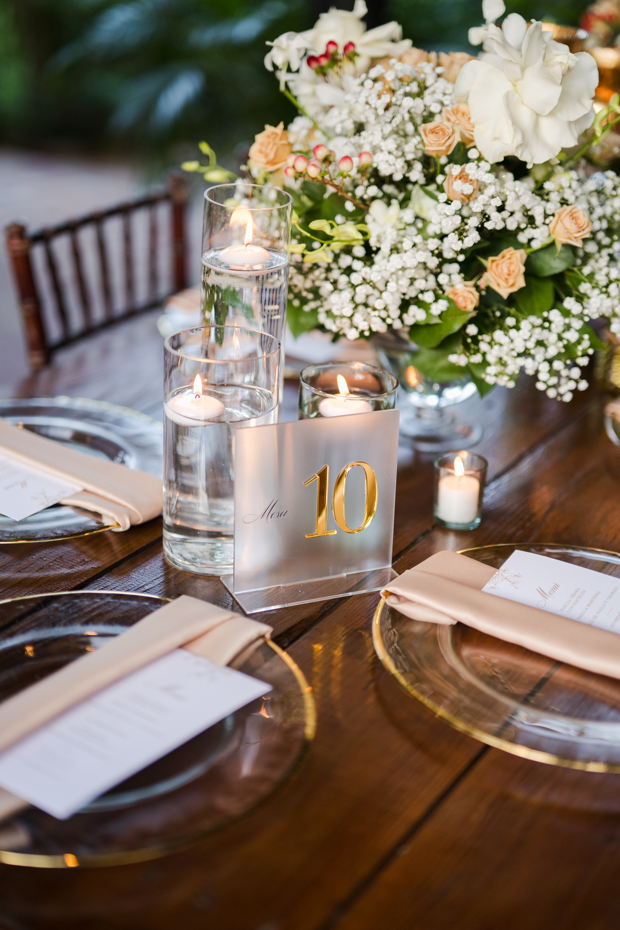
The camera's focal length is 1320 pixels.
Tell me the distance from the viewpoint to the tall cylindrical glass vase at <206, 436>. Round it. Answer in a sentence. The range from the camera to the tall cylindrical glass vase at <206, 436> is 0.98 m.
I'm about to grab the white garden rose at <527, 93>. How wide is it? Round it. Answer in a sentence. The true width of the white garden rose at <527, 93> is 0.12 m.
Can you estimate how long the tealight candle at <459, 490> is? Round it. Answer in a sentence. Based on the photo, the length of the tealight candle at <459, 490> is estimated at 0.07 m.
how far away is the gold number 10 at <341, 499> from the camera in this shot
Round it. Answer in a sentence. From where the picture was taken, the gold number 10 at <341, 499> is about 1.01 m away.
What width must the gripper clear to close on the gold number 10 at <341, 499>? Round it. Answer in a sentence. To fit around the gold number 10 at <341, 499>, the fingers should spread 0.06 m.
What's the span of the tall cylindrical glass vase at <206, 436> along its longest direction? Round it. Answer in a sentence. The real-world length of the tall cylindrical glass vase at <206, 436> comes to approximately 0.19 m.
